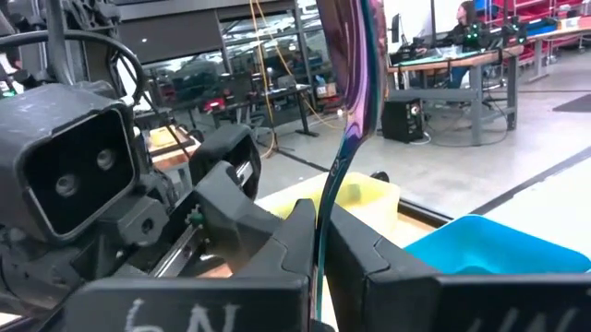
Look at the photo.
> Can you tell me which is farther away, the surface at (170,162) or the surface at (278,208)?
1) the surface at (170,162)
2) the surface at (278,208)
1
> What's the distance from my viewpoint to the surface at (543,197)?
1) 1.9 m
2) 1.1 m
1
> Taking depth into account, what's the distance between the surface at (408,72) and the surface at (170,162)?
1) 4.8 m
2) 7.4 m
3) 3.1 m
4) 2.0 m
3
> Taking the surface at (408,72) as the reference, how far behind it is the surface at (259,36) in depth?
1) 0.6 m
2) 0.3 m
1
> In the actual world, the surface at (259,36) is how far from the surface at (370,248)?
1) 4.5 m
2) 2.8 m
3) 7.2 m
1
> What's the length of the vector from the surface at (543,197) to the surface at (361,230)?
1) 0.9 m
2) 4.0 m
3) 2.4 m
4) 1.5 m
3
